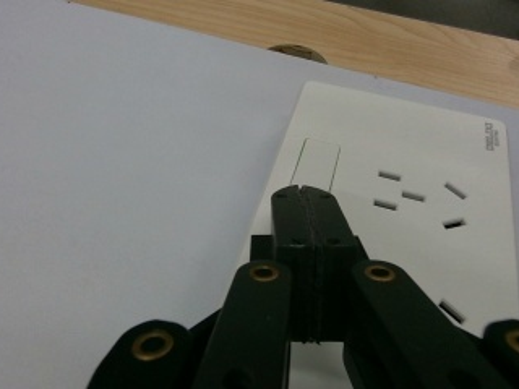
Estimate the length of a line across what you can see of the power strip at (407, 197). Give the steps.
True size ≈ 8.5 cm
Edge pixels: (279, 149), (513, 237)
Size in pixels = sqrt((513 - 279)^2 + (237 - 149)^2) = 250 px
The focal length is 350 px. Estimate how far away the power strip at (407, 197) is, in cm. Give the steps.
Depth = focal length * true size / size in pixels = 350 * 8.5 / 250 = 11.9 cm
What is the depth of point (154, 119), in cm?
17.5
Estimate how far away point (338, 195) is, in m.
0.124
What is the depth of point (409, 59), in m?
0.236
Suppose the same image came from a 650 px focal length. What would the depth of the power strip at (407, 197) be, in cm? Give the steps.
Depth = focal length * true size / size in pixels = 650 * 8.5 / 250 = 22.1 cm
